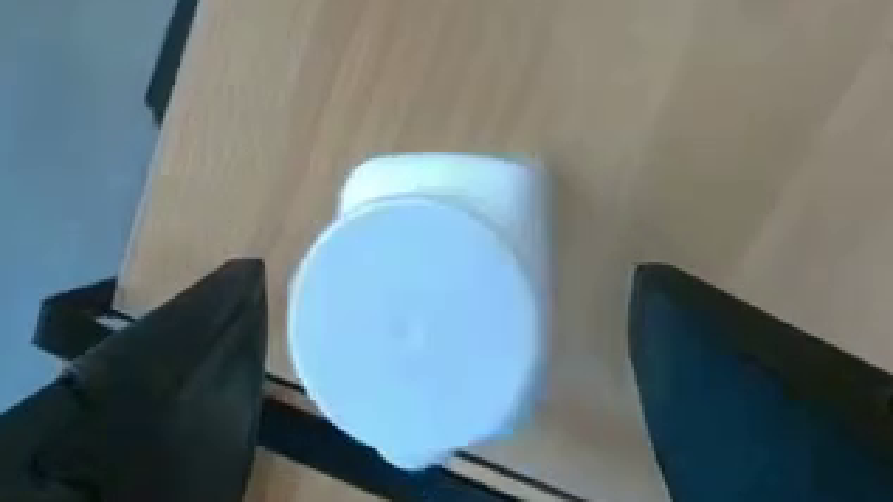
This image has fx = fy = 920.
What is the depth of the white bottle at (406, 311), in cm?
13.7
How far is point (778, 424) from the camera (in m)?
0.07
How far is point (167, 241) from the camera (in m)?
0.23
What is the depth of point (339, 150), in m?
0.22
